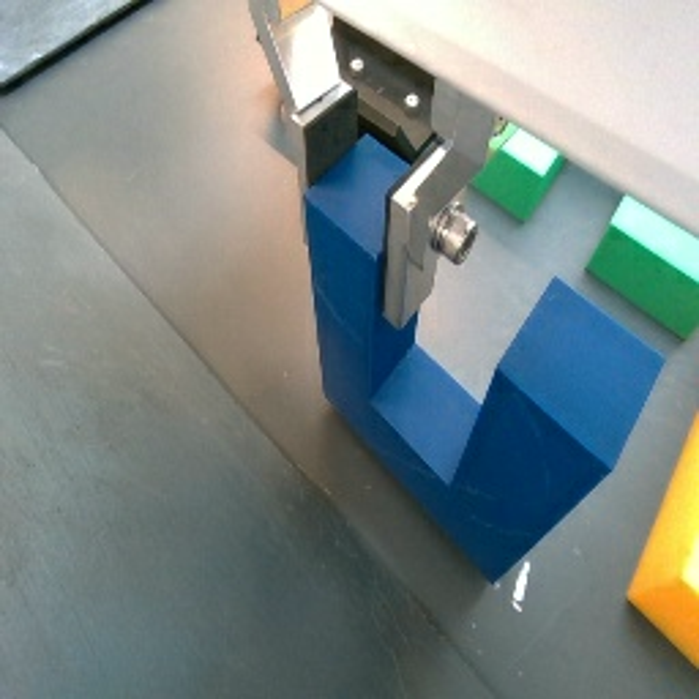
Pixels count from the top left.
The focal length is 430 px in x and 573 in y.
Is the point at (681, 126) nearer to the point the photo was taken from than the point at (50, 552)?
Yes.
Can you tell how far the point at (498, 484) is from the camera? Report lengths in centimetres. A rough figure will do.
13
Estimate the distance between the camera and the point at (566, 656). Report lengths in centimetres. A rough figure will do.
18
